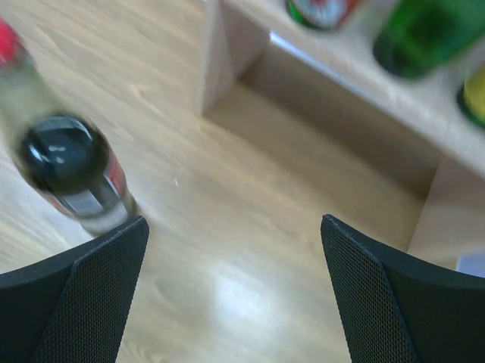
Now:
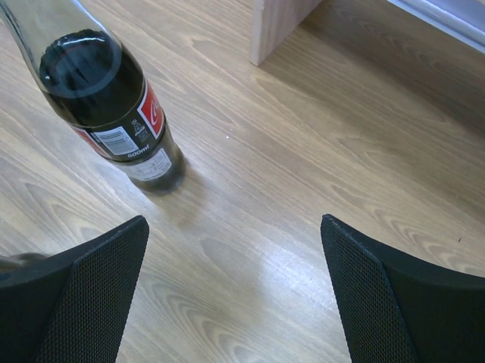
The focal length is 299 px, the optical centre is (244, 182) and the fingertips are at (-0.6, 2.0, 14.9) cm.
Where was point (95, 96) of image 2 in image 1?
[68, 169]
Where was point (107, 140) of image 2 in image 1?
[74, 202]
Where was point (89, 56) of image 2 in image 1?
[65, 137]
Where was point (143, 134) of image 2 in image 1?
[107, 194]
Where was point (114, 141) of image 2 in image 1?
[80, 203]
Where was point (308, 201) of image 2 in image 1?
[251, 236]
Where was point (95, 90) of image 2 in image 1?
[70, 164]
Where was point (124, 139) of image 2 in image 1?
[90, 200]
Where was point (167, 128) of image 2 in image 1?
[125, 183]
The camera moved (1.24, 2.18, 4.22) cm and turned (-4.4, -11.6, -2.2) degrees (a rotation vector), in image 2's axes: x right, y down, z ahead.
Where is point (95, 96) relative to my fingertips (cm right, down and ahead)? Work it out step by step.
Same point in image 1: (68, 169)
Lens distortion: small
With the camera's turn undone = (68, 169) rotated by (4.4, 11.6, 2.2) degrees = (142, 143)
Disparity in x = 142 − 95 = 47 px
Pixels from centre = 142 − 244 = -102 px
Depth = (focal length × move right − pixels from centre × move ahead) ÷ disparity = (299 × 1.24 − (-102) × 4.22) ÷ 47 = (370.76 − (-430.44)) ÷ 47 = 801.2 ÷ 47 = 17.0 cm
Right of the camera ≈ -8.6 cm
Down from the camera ≈ -5.0 cm
From the fingertips = (right, down, depth) − fingertips = (-8.6, -5.0, 17.0) − (-0.6, 2.0, 14.9) = (-8.0, -7.0, 2.1) cm
Between the fingers? no
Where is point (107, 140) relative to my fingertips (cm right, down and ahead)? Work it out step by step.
Same point in image 1: (74, 202)
Lens distortion: small
With the camera's turn undone = (74, 202) rotated by (4.4, 11.6, 2.2) degrees = (147, 173)
Disparity in x = 147 − 107 = 40 px
Pixels from centre = 147 − 244 = -97 px
Depth = (focal length × move right − pixels from centre × move ahead) ÷ disparity = (299 × 1.24 − (-97) × 4.22) ÷ 40 = (370.76 − (-409.34)) ÷ 40 = 780.1 ÷ 40 = 19.5 cm
Right of the camera = (x − centre x) × depth ÷ focal length = (107 − 244) × 19.5 ÷ 299 = -8.9 cm
Down from the camera = (y − centre y) × depth ÷ focal length = (140 − 182) × 19.5 ÷ 299 = -2.7 cm
From the fingertips = (right, down, depth) − fingertips = (-8.9, -2.7, 19.5) − (-0.6, 2.0, 14.9) = (-8.3, -4.7, 4.6) cm
Between the fingers? no
